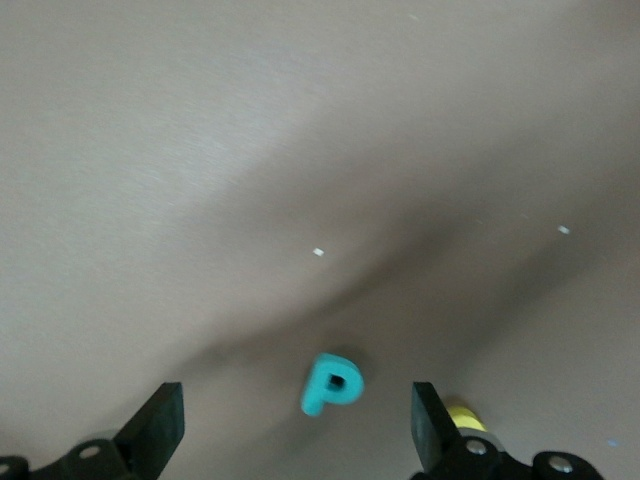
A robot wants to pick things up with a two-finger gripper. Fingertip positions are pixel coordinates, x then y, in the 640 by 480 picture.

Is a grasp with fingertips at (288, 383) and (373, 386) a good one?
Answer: Yes

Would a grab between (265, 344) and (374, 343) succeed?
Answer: No

